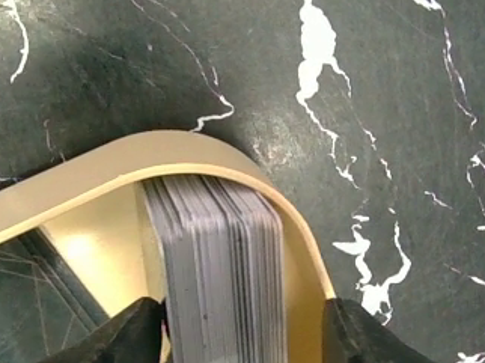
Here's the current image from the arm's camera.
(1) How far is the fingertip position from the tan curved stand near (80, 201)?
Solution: 4.7 centimeters
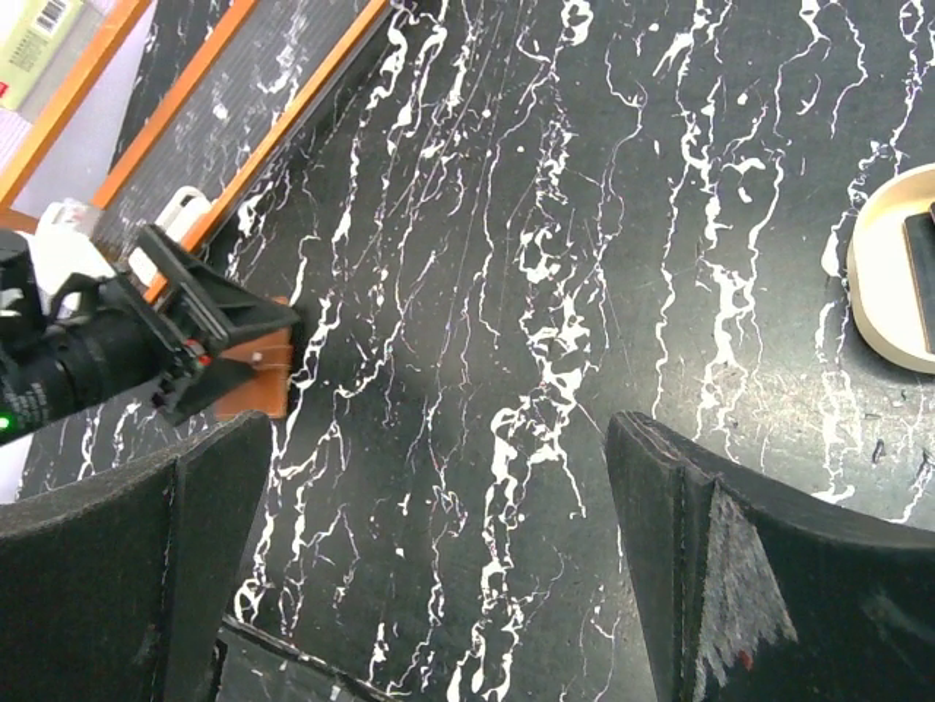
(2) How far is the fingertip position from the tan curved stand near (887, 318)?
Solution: 28.1 centimeters
